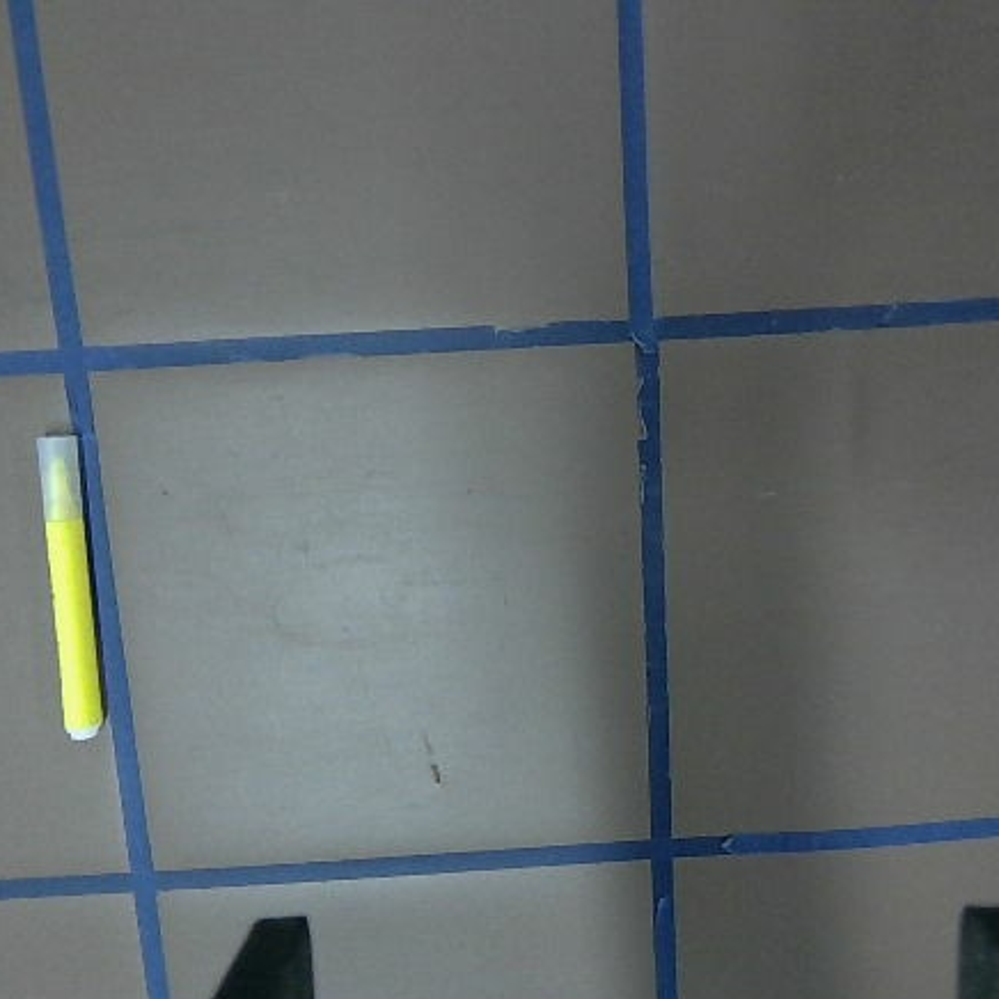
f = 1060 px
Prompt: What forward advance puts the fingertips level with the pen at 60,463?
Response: Along the tool axis, the pen at 60,463 sits beyond the tool tip by 29.6 cm.

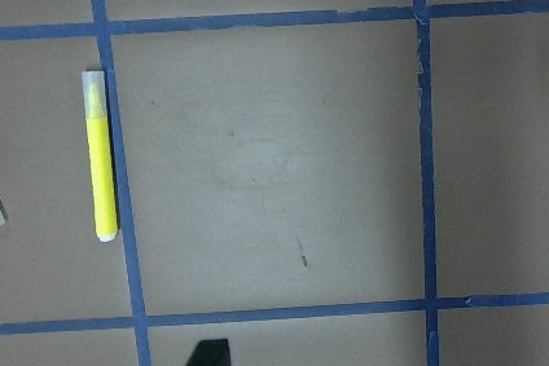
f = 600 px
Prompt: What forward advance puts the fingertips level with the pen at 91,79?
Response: Along the tool axis, the pen at 91,79 sits beyond the tool tip by 29.9 cm.

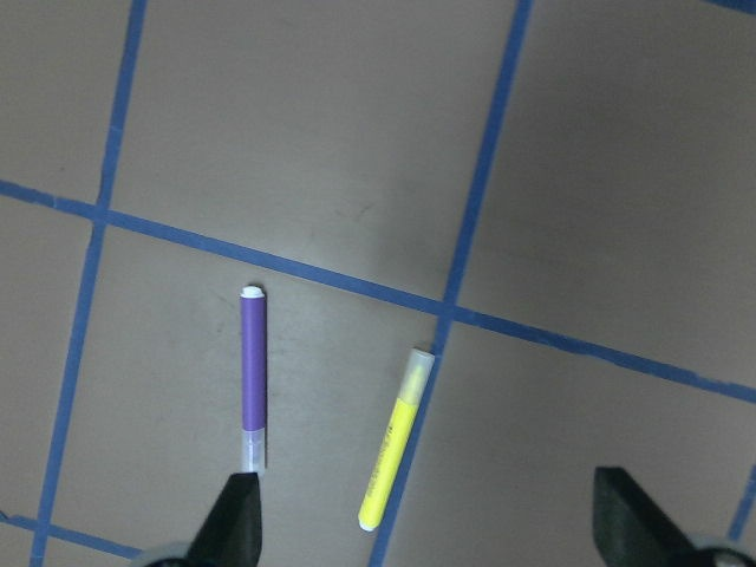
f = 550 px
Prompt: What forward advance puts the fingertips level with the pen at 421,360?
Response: Along the tool axis, the pen at 421,360 sits beyond the tool tip by 21.1 cm.

